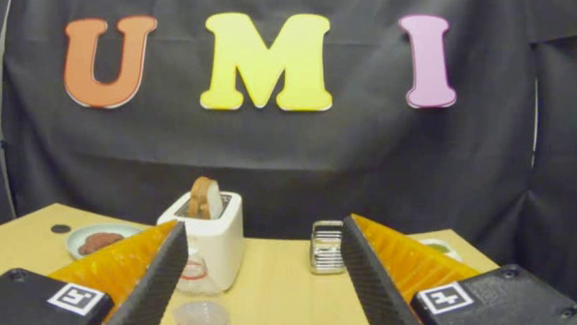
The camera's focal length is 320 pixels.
By my estimate, the small ribbed metal rack @ x=327, y=247 is 605 mm from the camera.
By my estimate, the pale green plate @ x=91, y=235 is 614 mm from the camera.
By my estimate, point x=295, y=19 is 758 mm from the camera.
By my estimate, the white boxy toaster @ x=215, y=234 is 459 mm from the camera.
By my estimate, point x=109, y=77 is 780 mm from the camera.
By my estimate, point x=317, y=241 is 618 mm from the camera.
Point x=238, y=297 sits 481 mm from the camera.
